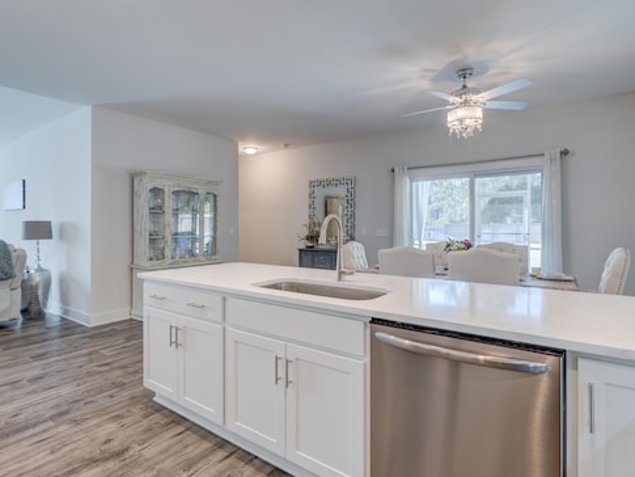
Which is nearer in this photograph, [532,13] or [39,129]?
[532,13]

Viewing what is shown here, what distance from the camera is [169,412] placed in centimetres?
241

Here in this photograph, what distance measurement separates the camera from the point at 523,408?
1236mm

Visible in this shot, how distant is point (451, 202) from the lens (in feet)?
17.6

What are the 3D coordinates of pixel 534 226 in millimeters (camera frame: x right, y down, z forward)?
(2687, -160, 4776)

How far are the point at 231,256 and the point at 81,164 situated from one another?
262 centimetres

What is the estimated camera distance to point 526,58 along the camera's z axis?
3194mm

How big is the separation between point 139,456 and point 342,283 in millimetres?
1443

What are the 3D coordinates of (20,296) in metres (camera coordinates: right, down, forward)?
(-3.67, 0.72, 4.30)

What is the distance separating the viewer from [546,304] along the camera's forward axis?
162 cm

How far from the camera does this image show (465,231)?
5237 mm

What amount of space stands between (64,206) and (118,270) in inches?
45.3

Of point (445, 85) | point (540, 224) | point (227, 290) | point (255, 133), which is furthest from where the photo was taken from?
point (255, 133)

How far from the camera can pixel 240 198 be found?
7501 mm

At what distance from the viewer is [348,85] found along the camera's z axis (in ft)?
12.2

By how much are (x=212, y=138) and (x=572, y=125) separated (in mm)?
4840

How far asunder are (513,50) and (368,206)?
3213 mm

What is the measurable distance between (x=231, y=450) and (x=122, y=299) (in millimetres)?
3289

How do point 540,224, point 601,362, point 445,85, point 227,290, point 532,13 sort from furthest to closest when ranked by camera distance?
1. point 540,224
2. point 445,85
3. point 532,13
4. point 227,290
5. point 601,362

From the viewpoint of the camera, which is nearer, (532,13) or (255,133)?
(532,13)

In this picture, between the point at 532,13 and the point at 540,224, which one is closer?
the point at 532,13

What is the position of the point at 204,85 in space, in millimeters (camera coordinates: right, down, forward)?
(-1155, -1554, 3635)

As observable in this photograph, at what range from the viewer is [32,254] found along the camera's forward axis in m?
5.23
